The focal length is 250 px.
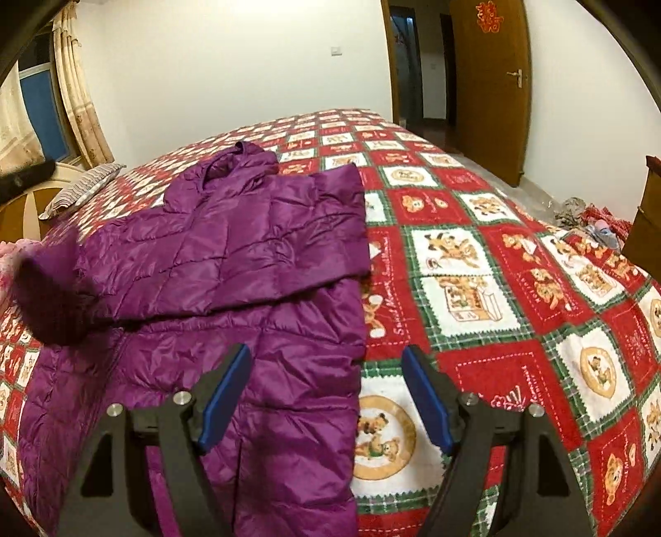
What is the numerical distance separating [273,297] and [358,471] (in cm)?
13.0

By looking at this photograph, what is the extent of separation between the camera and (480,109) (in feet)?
5.034

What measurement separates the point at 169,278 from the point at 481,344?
0.922ft

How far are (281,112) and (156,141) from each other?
1.166 m

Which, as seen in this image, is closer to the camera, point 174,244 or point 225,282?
point 225,282

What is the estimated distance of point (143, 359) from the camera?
0.517 feet

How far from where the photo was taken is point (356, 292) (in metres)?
0.176

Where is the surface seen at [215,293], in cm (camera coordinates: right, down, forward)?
(-8.9, 0.9, 19.7)

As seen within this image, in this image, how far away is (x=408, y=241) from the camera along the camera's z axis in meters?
0.241

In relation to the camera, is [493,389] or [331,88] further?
[331,88]

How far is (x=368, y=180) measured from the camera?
0.351m

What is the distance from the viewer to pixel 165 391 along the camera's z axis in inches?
5.49

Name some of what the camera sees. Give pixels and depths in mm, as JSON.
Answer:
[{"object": "sleeve", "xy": [198, 273], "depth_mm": 224}]

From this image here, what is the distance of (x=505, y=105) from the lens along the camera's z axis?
47.83 inches

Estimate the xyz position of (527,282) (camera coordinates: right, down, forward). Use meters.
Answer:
(0.188, 0.000, 0.178)

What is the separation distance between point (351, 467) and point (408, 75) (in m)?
3.980

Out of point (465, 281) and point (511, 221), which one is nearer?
point (465, 281)

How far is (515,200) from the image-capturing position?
1361 millimetres
